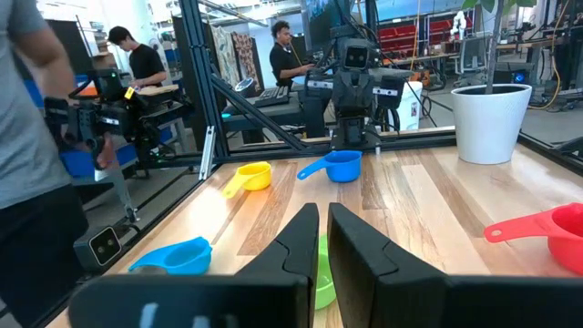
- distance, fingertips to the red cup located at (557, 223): 350mm
